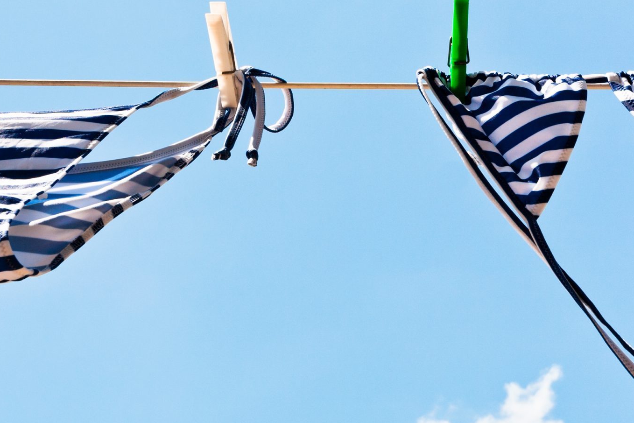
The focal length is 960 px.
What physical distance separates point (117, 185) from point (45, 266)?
0.39m

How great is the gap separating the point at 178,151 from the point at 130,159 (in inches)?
6.4

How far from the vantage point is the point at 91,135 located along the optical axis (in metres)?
3.28

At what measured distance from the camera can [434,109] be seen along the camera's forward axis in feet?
11.2

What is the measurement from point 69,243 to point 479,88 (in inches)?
60.8

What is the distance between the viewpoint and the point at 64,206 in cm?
310

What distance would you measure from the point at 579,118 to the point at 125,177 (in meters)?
1.61

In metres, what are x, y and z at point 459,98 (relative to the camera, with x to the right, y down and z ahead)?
(0.51, -0.40, 3.45)

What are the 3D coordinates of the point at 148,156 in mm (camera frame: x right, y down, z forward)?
(-575, -187, 3287)

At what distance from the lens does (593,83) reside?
357 centimetres

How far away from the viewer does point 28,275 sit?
2.90m

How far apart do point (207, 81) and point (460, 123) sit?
35.4 inches

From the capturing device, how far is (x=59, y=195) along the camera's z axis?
3155 mm

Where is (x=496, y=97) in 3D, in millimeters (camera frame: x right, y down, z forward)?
(641, -407, 3455)

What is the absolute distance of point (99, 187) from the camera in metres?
3.18

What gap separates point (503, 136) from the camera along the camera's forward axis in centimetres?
339

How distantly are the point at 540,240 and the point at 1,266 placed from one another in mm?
1701

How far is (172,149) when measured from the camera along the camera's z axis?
3306 mm
